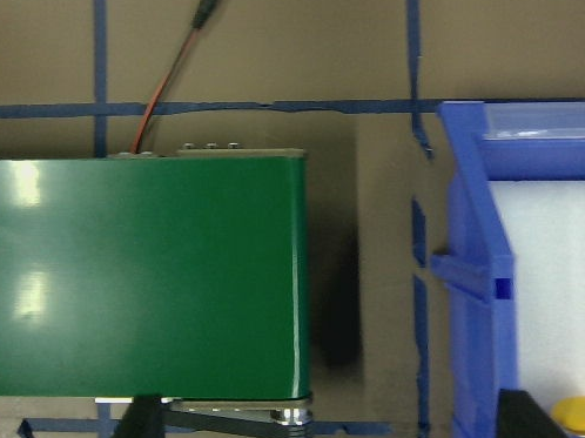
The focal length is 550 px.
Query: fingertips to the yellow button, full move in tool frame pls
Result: 18.2 cm to the right, then 9.9 cm down, then 18.8 cm forward
